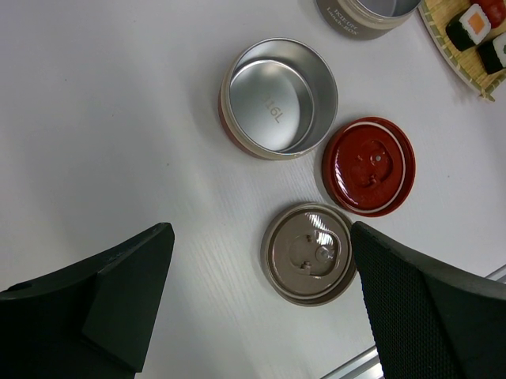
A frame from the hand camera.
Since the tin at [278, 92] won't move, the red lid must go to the left in the image to meet it.
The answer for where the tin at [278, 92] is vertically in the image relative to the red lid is up.
